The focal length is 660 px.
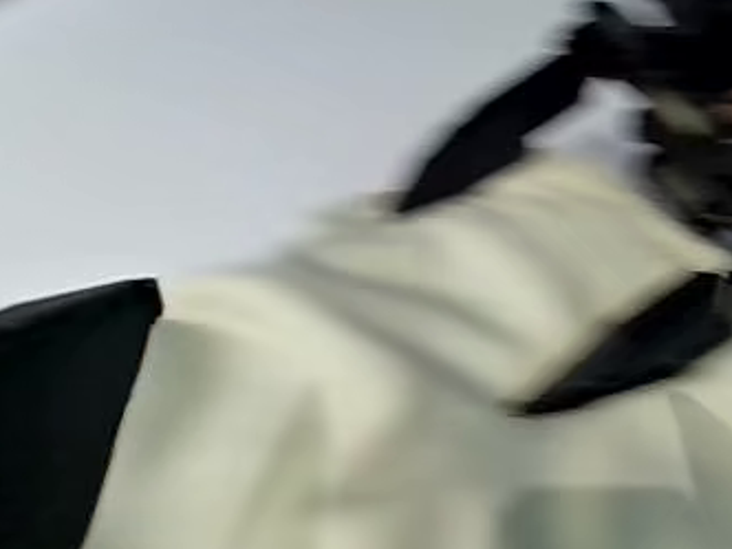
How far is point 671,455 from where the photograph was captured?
16.4 centimetres

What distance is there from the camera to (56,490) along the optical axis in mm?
83

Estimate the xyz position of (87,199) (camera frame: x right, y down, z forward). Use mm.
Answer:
(-107, -29, 289)

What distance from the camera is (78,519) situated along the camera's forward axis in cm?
8.6

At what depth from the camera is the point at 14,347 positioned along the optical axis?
7.7cm

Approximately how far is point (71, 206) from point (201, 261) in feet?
0.23

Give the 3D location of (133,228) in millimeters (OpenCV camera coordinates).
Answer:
(-85, -17, 272)

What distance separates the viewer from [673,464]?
0.16 m

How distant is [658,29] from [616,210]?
0.07m

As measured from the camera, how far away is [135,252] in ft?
0.85

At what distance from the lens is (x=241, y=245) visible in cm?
25.5

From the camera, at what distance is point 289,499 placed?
177 millimetres

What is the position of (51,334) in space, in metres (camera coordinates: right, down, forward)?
(-0.035, 0.007, 0.083)

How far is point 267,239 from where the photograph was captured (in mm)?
256
